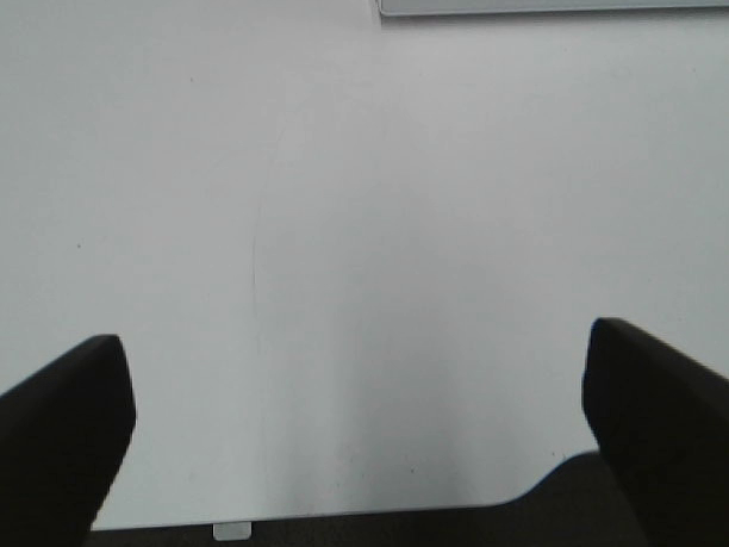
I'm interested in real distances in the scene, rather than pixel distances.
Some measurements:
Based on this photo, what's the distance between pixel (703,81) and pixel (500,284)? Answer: 9.2 inches.
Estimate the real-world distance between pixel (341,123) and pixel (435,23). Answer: 4.7 inches.
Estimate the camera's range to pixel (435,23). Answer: 17.9 inches.
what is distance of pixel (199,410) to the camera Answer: 13.1 inches.
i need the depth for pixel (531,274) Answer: 14.7 inches.
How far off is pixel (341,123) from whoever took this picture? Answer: 16.4 inches.
